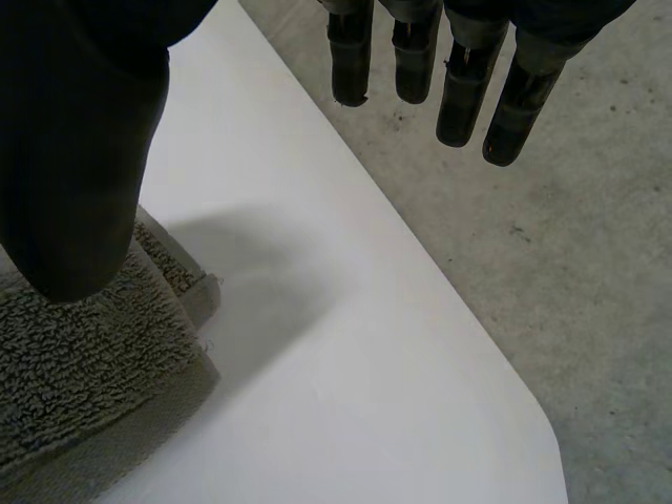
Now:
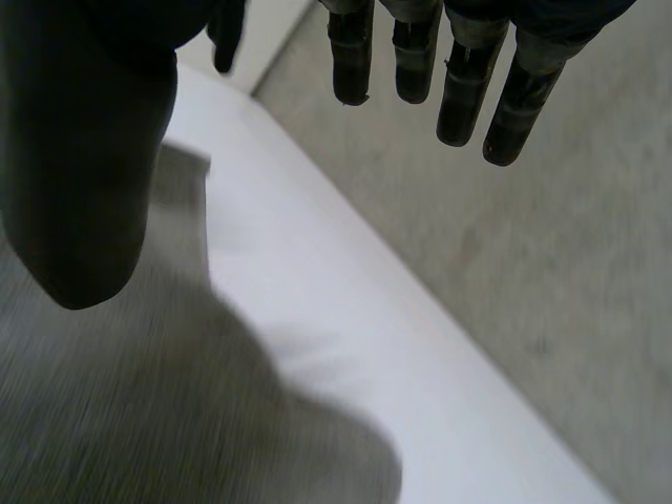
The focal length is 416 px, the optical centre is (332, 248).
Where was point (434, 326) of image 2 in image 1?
[275, 85]
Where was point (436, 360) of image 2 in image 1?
[261, 108]
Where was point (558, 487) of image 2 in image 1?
[382, 246]
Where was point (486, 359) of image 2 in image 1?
[339, 136]
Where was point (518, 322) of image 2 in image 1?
[376, 93]
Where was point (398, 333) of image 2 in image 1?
[210, 64]
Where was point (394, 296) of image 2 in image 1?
[222, 37]
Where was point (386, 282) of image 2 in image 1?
[216, 23]
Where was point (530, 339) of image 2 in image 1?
[387, 112]
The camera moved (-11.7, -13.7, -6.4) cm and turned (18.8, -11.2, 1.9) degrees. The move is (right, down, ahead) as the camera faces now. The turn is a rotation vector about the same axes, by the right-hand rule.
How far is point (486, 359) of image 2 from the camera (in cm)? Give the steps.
Match in image 1: (339, 136)
Lens distortion: small
Without the rotation = (339, 136) rotated by (-18.8, 11.2, -1.9) degrees = (419, 273)
Shift in y = 273 - 359 = -86 px
Pixels from centre = 273 - 248 = 25 px
Depth = (focal length * move down - pixels from centre * move ahead) / shift = (416 * (-13.7) - 25 * (-6.4)) / (-86) = (-5699.2 - (-160)) / (-86) = -5539.2 / (-86) = 64.4 cm
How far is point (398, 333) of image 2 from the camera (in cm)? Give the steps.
Match in image 1: (210, 64)
Lens distortion: small
Without the rotation = (210, 64) rotated by (-18.8, 11.2, -1.9) degrees = (298, 217)
Shift in y = 217 - 333 = -116 px
Pixels from centre = 217 - 248 = -31 px
Depth = (focal length * move down - pixels from centre * move ahead) / shift = (416 * (-13.7) - (-31) * (-6.4)) / (-116) = (-5699.2 - 198.4) / (-116) = -5897.6 / (-116) = 50.8 cm
